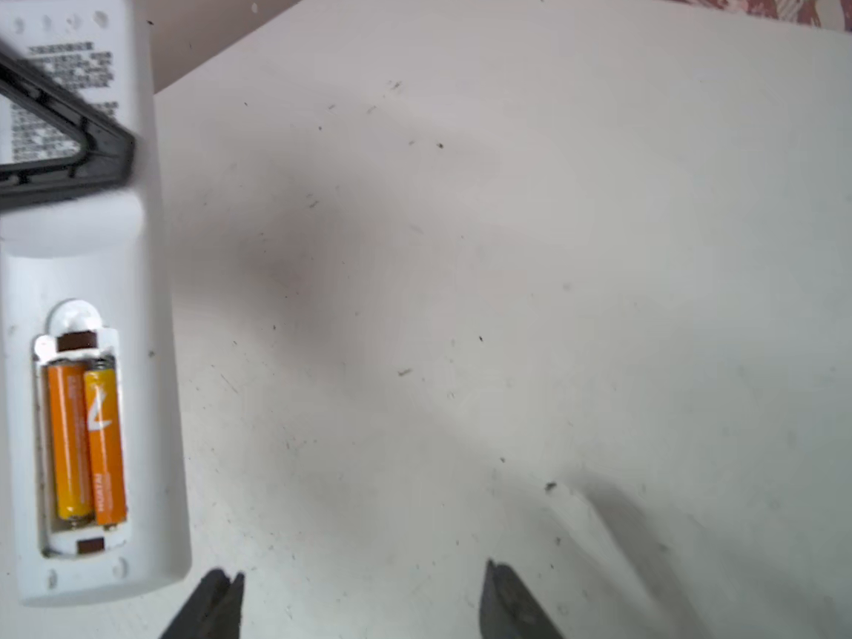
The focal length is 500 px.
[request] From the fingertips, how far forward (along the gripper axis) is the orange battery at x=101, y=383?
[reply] 6.2 centimeters along the approach axis.
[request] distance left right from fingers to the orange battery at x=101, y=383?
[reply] My estimate is 7.5 centimeters to the left.
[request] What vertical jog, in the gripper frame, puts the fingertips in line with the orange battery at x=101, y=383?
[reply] 0.1 centimeters up in the wrist view.
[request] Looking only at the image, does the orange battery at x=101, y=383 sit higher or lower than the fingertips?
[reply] The orange battery at x=101, y=383 is higher in the image.
